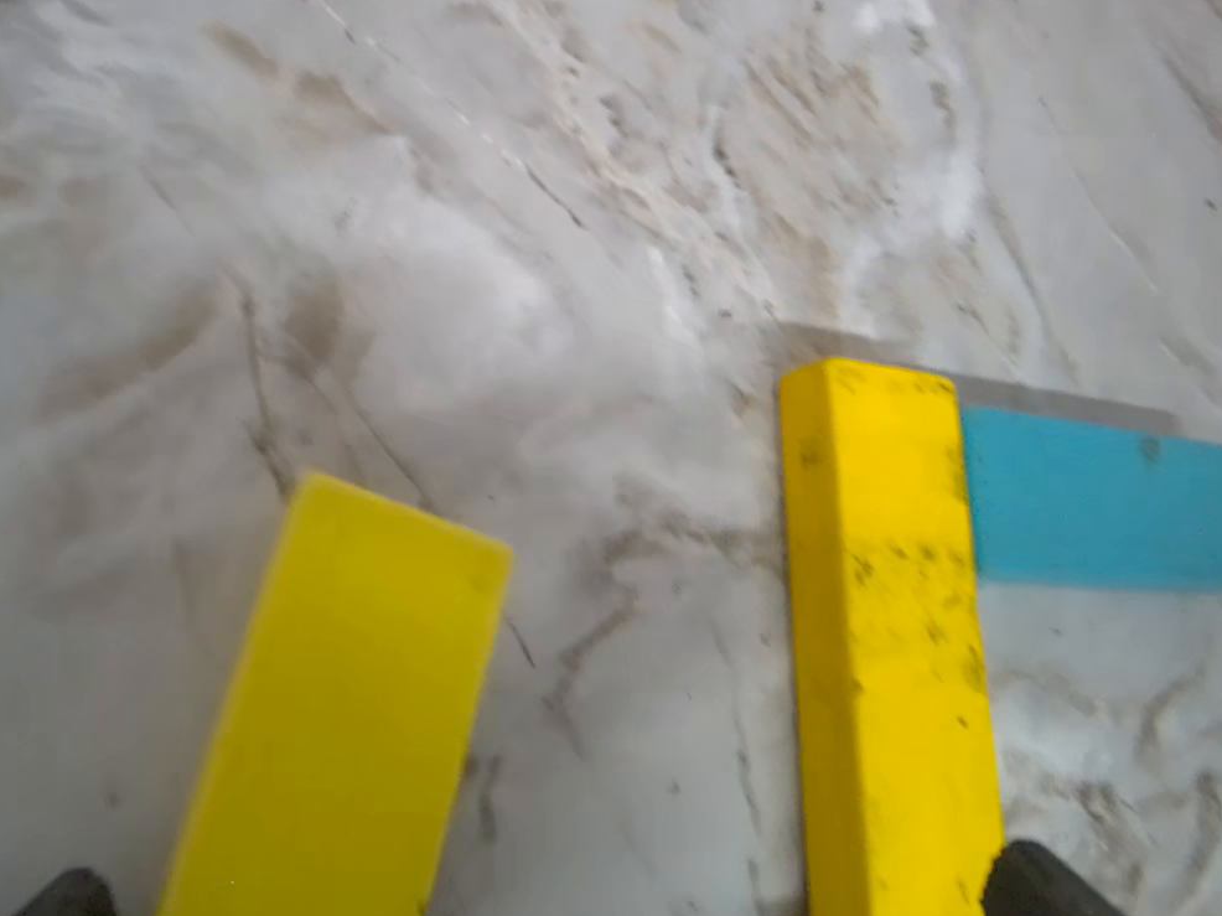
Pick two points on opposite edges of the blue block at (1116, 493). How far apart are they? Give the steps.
Physical size ≈ 3.1 cm
Opposite edges: (1110, 588), (1121, 429)
Size in the image = sqrt((1121 - 1110)^2 + (588 - 429)^2) = 159 px
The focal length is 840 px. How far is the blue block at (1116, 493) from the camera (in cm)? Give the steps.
Depth = focal length * physical size / size in the image = 840 * 3.1 / 159 = 16.4 cm
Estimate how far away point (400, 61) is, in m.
0.136
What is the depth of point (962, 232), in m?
0.183
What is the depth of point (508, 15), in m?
0.146
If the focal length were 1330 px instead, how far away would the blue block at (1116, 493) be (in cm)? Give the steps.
Depth = focal length * physical size / size in the image = 1330 * 3.1 / 159 = 25.9 cm
